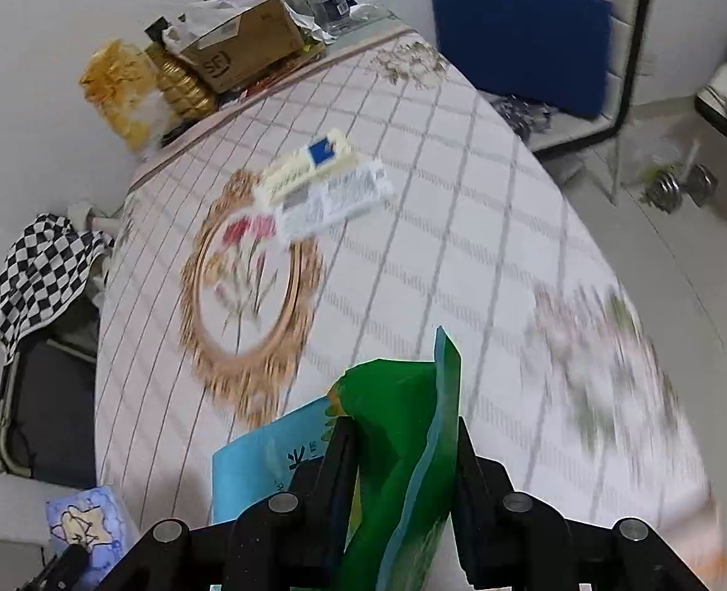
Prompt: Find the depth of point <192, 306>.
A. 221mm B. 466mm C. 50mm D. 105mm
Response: B

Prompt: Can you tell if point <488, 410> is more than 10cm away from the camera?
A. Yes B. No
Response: A

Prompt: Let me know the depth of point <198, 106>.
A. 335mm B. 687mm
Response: B

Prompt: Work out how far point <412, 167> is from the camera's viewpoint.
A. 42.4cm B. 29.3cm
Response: A

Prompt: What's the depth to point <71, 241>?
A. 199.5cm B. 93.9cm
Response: B

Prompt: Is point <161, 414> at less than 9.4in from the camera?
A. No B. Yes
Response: A

